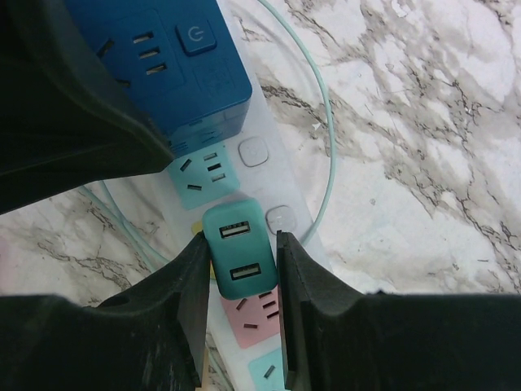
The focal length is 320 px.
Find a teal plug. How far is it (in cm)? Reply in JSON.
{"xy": [234, 226], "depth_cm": 13.2}
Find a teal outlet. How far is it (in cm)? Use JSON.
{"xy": [203, 175], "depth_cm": 18.0}
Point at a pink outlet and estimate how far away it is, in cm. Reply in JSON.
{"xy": [252, 315], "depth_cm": 18.0}
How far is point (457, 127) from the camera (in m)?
0.234
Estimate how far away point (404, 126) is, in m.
0.228
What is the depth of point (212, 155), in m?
0.180
